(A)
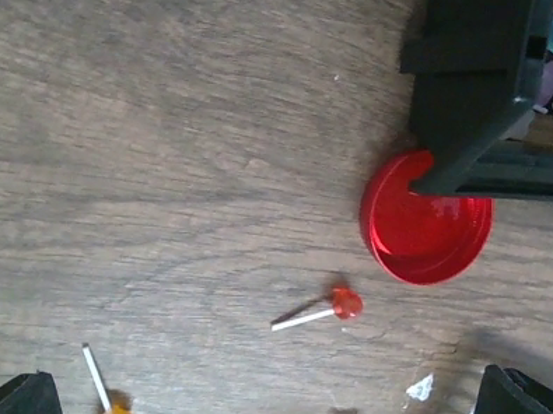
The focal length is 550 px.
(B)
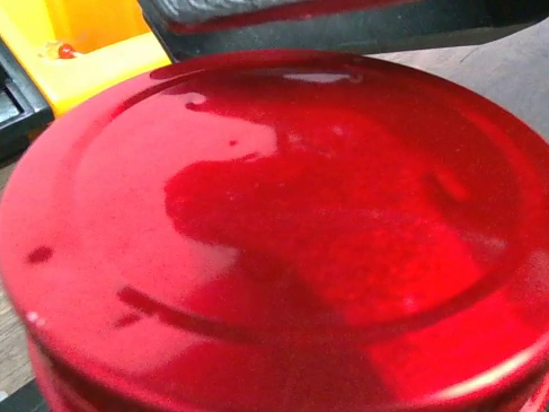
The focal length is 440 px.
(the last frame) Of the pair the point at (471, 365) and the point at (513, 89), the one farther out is the point at (513, 89).
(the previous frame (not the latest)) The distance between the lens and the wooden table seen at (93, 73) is 0.206 metres.
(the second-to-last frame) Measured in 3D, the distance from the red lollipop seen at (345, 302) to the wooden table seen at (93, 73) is 0.144 metres.
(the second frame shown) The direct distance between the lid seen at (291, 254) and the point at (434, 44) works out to 0.071 metres.
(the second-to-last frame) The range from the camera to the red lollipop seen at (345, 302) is 0.249 metres.
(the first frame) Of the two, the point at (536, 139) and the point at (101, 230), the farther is the point at (536, 139).
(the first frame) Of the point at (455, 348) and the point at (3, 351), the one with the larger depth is the point at (455, 348).
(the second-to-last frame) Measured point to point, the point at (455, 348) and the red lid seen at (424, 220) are 0.076 metres apart.
